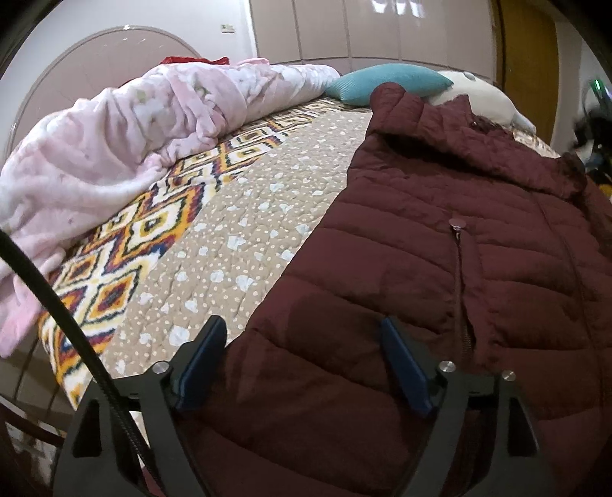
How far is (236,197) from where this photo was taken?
260 mm

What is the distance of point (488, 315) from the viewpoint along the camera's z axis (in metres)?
0.11

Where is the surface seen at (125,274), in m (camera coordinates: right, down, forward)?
(-0.201, 0.021, 0.208)

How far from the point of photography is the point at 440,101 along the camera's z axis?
0.62 metres

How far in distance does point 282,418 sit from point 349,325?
0.05 metres

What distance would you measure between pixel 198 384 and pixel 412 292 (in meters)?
0.12

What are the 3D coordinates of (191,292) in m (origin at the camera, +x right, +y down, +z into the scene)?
(-0.090, 0.030, 0.172)

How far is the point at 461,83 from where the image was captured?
1.755 feet

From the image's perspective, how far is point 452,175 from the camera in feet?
0.74

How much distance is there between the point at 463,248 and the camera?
0.484ft

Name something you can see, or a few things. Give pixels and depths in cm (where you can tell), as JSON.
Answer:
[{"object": "teal pillow", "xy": [363, 84], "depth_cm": 60.4}, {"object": "beige dotted quilt", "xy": [237, 214], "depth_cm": 23.7}, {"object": "white plush", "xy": [478, 96]}, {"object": "pink blanket", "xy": [115, 145], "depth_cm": 30.2}, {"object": "maroon quilted puffer jacket", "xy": [440, 237], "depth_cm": 15.8}]

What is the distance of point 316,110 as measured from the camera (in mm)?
676

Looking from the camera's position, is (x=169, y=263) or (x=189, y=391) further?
(x=169, y=263)

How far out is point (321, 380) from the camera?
3.66 inches

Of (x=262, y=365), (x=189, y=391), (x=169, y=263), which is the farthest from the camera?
(x=169, y=263)

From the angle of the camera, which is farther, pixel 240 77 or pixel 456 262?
pixel 240 77

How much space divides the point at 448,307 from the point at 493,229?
0.11 metres

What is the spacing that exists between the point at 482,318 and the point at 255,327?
0.13m
